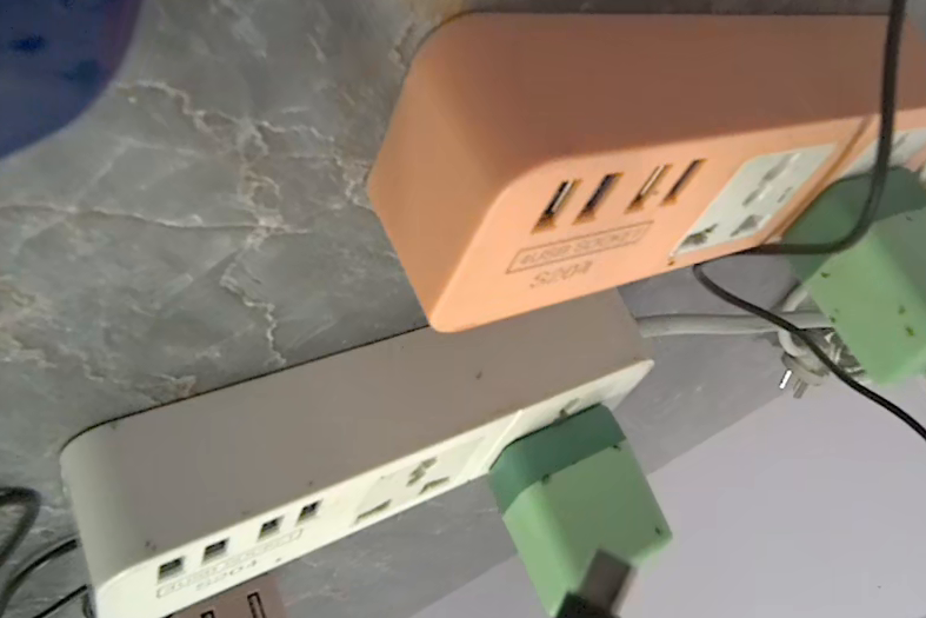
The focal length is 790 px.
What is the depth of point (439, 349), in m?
0.22
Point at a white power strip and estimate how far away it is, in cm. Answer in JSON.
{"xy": [210, 486], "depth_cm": 17.8}
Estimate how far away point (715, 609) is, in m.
0.75
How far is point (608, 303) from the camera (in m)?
0.25
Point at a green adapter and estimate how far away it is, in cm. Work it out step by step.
Pixel: (579, 505)
Edge pixels: (513, 537), (644, 475)
Apparent span = √((644 − 513)² + (537 − 475)²) = 145 px
True span ≈ 4.4 cm
Distance = focal length × true span ÷ apparent span = 790 × 4.4 ÷ 145 = 24.0 cm
